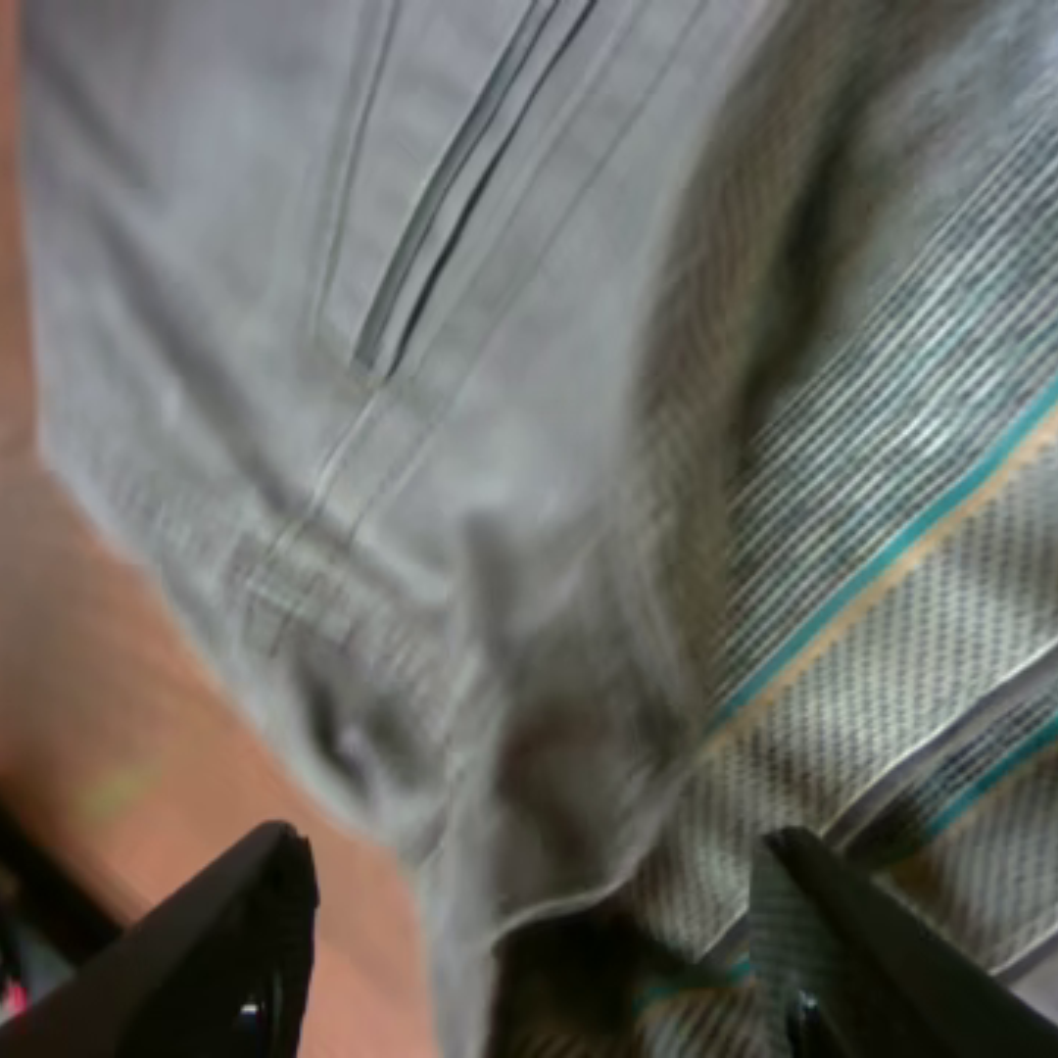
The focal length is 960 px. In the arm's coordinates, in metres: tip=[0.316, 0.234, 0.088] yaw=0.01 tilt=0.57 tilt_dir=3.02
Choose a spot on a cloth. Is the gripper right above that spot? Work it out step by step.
Cloth: pixel (789, 268)
Spot straight below the gripper: (821, 565)
Gap right in the picture ~ -0.005 m
Gap up in the picture ~ 0.052 m
Picture right, in the arm's axes = (cos(yaw), sin(yaw)) = (cos(0.01), sin(0.01)) = (1.000, 0.010)
Picture up, in the arm's axes = (-sin(yaw), cos(yaw)) = (-0.010, 1.000)
Move = gap right * picture right + gap up * picture up = -0.005 * (1.000, 0.010) + 0.052 * (-0.010, 1.000) = (-0.006, 0.052) m
New position = tip + move = (0.316, 0.234) + (-0.006, 0.052) = (0.310, 0.286) m
Distance to move = sqrt((-0.006)**2 + 0.052**2) = 0.052 m
Lined up (within 0.02 m)? 0.052 >= 0.02, so no
